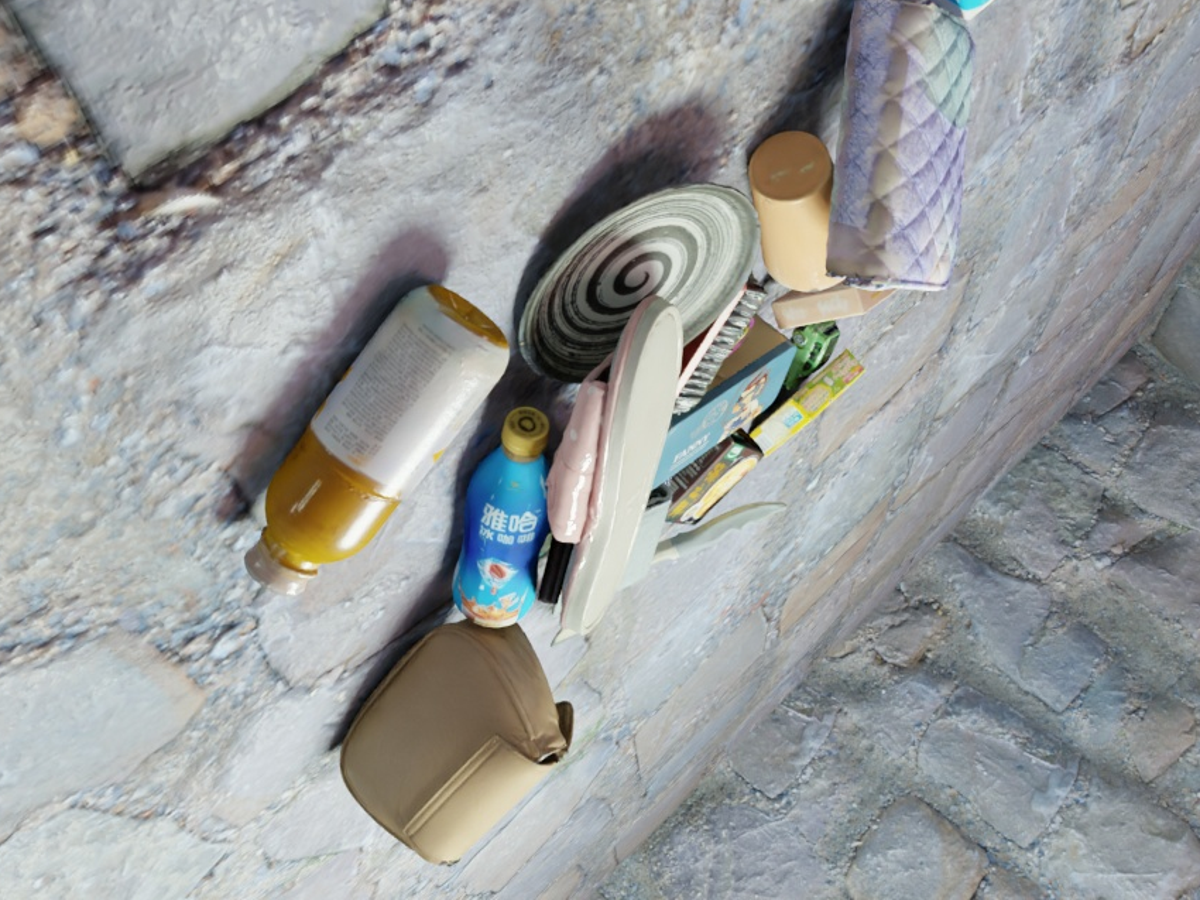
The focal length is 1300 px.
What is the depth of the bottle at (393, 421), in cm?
71.1
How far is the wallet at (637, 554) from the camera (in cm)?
110.0
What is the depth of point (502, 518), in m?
0.900
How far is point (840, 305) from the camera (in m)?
1.118
